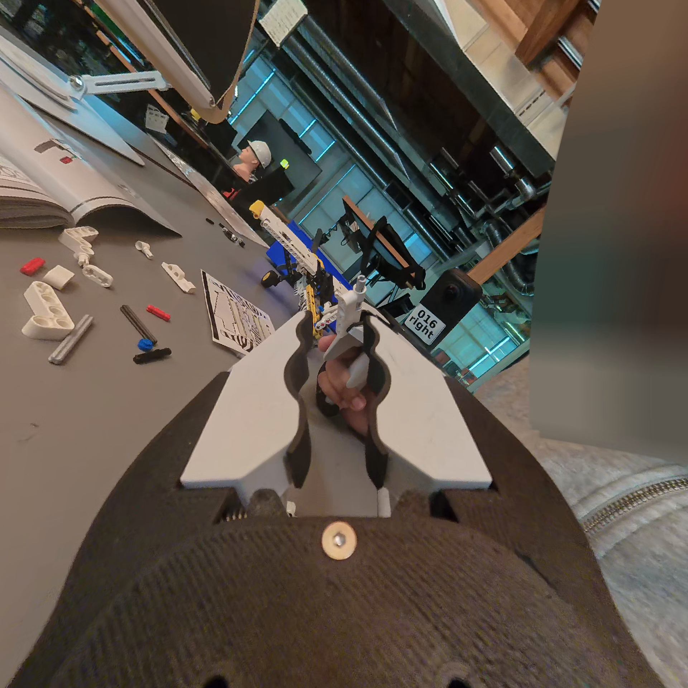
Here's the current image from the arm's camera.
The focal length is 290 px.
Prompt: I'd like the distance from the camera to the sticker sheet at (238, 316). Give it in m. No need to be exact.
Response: 0.31

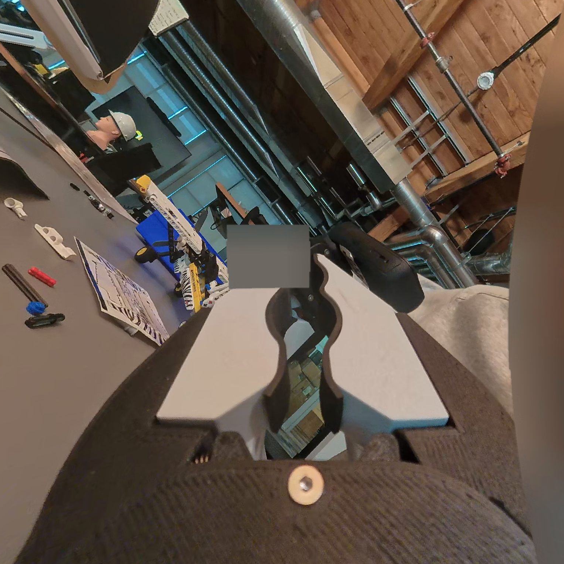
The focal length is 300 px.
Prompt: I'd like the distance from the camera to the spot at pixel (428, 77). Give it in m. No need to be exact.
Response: 2.73

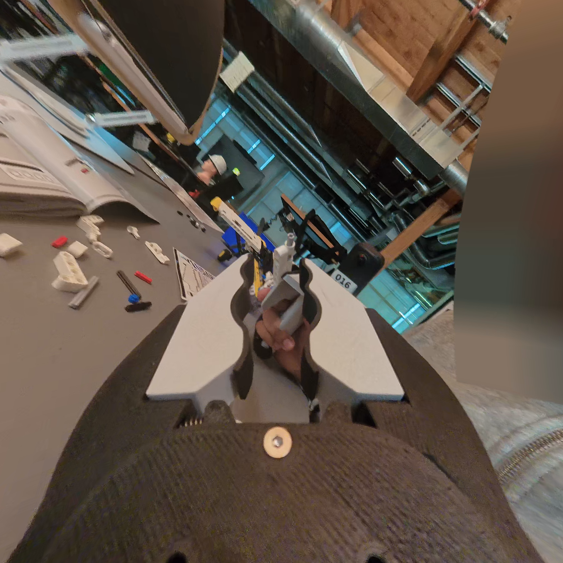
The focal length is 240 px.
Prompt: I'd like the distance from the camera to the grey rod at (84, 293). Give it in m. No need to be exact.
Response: 0.15

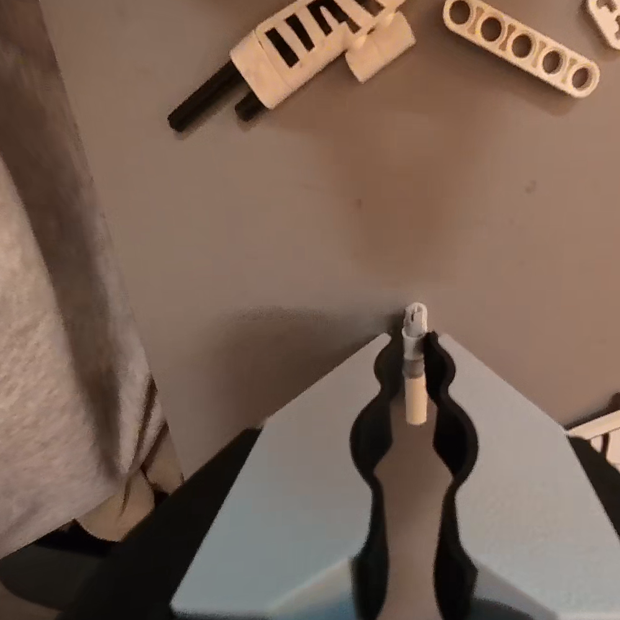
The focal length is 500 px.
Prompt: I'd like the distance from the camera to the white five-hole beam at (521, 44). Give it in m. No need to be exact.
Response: 0.12

